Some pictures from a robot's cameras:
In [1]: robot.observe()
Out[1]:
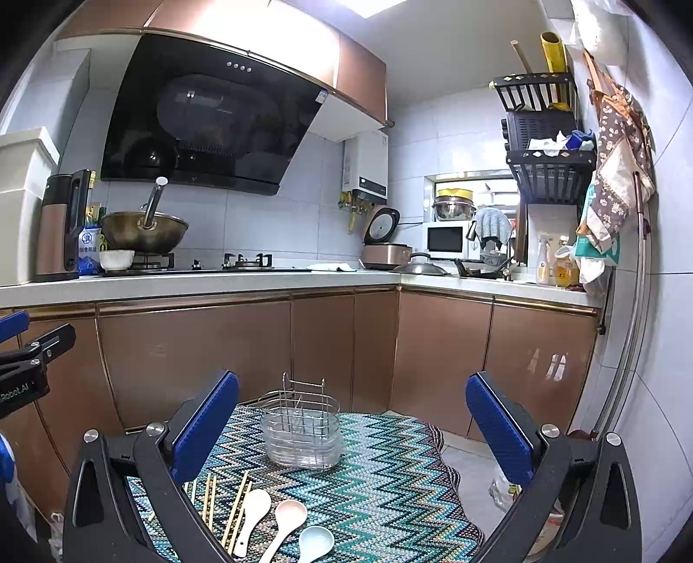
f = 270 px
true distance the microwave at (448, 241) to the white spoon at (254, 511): 1648 mm
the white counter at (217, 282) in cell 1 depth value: 613 mm
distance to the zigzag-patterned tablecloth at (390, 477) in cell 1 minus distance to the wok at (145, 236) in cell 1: -181 mm
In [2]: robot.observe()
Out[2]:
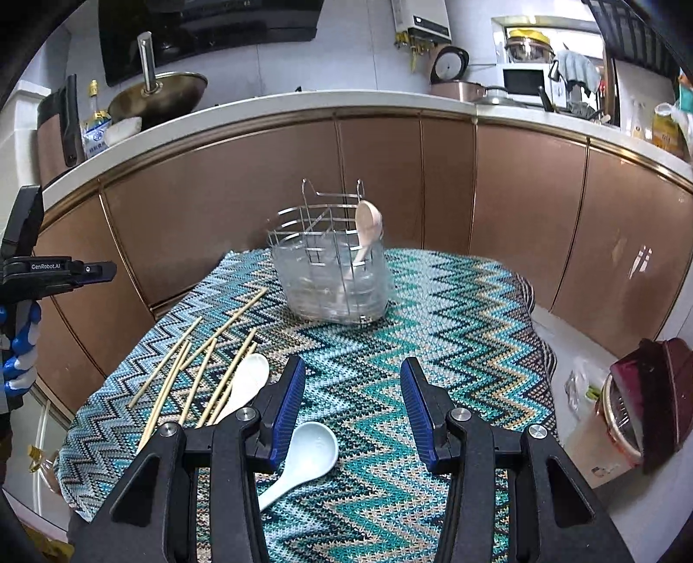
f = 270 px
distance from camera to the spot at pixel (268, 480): 185 mm
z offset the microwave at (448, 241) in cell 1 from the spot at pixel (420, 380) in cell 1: 397 mm
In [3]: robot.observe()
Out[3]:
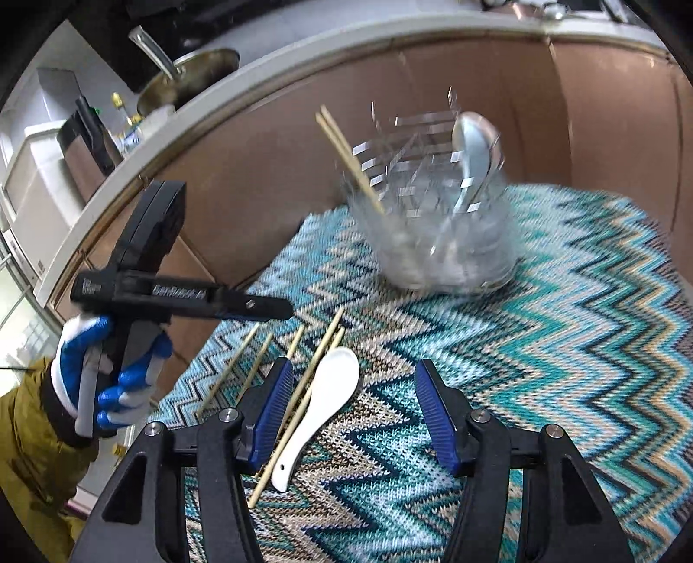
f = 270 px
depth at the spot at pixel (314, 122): 422 mm
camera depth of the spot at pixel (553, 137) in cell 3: 556 mm
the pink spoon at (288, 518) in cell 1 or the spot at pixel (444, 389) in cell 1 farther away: The spot at pixel (444, 389) in cell 1
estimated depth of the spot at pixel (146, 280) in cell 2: 480 mm
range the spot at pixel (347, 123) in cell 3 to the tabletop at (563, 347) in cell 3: 497 mm
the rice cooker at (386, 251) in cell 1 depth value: 1624 mm
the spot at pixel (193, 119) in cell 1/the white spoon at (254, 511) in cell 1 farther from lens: The spot at pixel (193, 119) in cell 1
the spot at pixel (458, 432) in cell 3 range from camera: 63 mm
